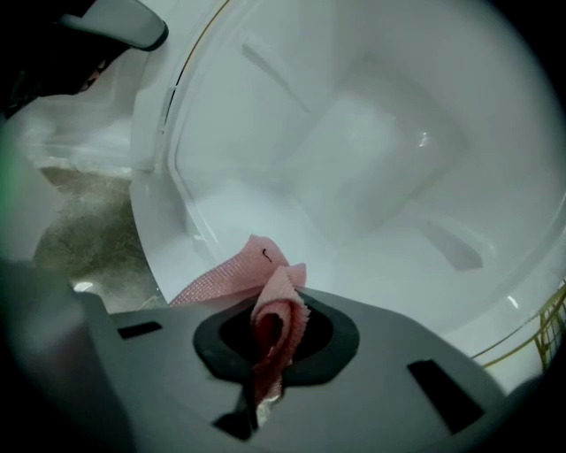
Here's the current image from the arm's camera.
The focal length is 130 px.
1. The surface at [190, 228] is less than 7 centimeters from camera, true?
No.
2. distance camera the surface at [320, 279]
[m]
0.168 meters.
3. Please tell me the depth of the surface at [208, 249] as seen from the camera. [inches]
4.1 inches.
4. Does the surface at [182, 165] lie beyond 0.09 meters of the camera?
Yes.
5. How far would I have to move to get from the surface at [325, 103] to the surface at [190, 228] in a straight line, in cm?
24.1 centimeters.
